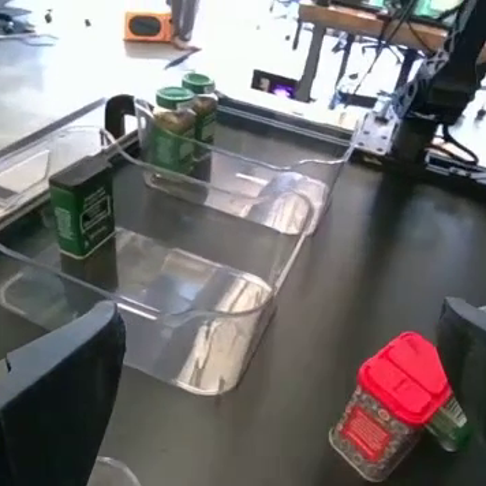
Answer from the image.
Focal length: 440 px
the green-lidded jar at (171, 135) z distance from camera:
52.5cm
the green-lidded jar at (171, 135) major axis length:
9.5cm
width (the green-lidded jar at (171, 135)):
5.3cm
